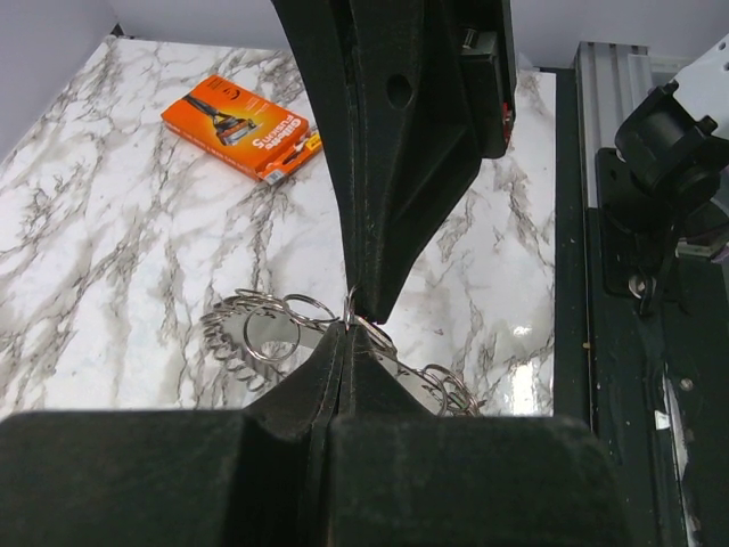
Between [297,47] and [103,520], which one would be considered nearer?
[103,520]

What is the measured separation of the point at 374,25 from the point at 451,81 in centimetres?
3.6

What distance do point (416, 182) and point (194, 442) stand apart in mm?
136

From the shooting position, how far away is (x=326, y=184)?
1.767 ft

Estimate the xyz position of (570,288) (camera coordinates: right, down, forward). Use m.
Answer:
(0.210, 0.010, 0.460)

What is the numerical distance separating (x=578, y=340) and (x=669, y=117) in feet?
0.69

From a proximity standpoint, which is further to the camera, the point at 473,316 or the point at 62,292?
the point at 62,292

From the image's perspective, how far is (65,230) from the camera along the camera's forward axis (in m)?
0.53

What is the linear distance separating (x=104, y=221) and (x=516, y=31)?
0.61m

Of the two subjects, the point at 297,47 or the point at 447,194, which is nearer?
the point at 297,47

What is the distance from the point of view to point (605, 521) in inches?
1.15

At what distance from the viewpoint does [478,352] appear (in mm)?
424

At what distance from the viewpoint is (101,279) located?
1.599ft

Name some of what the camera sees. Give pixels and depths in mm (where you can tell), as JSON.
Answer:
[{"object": "orange razor box", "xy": [242, 125], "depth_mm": 565}, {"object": "keyring", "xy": [260, 333]}]

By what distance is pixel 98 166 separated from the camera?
0.57 meters

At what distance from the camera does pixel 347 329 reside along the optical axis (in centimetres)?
14.0

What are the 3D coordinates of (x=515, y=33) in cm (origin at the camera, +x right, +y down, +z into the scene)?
(21.6, -35.7, 64.4)

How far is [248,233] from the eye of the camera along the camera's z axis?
0.51 meters
